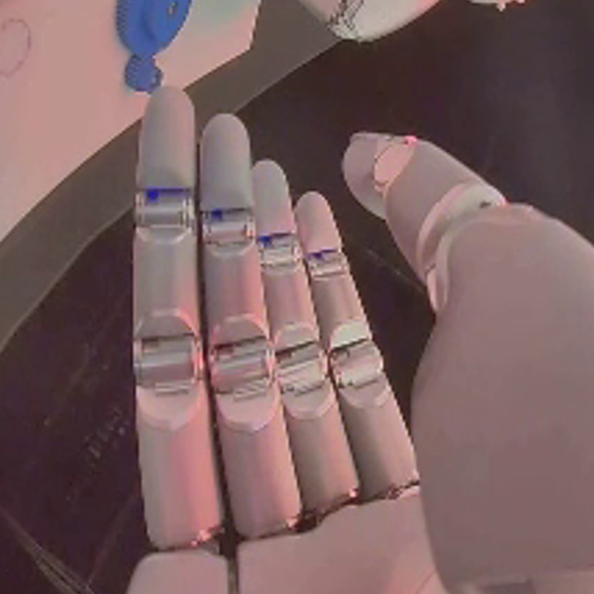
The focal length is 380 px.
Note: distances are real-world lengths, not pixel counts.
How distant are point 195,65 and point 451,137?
702 mm

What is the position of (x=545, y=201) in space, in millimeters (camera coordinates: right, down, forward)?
(639, -204, 815)

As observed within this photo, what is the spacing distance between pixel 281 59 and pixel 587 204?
2.794ft

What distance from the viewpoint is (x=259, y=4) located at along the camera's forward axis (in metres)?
0.352

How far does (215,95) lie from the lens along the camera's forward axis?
38.8cm

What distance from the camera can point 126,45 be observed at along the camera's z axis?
221mm

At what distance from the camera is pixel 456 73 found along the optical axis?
75.3 cm

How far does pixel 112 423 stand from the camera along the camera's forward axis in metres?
0.720

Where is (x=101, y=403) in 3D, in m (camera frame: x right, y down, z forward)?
(-0.394, 0.164, 0.715)

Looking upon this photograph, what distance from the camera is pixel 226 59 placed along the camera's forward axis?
1.186 ft

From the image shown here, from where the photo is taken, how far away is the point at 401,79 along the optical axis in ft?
2.601

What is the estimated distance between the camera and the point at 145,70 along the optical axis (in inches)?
9.53

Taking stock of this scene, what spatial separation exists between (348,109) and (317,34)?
0.307 m

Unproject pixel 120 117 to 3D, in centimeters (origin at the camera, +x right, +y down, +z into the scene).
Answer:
(-13.8, -10.2, 26.6)

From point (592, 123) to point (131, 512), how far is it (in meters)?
1.256

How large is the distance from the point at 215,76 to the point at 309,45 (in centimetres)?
25.1

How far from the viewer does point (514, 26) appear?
26.27 inches
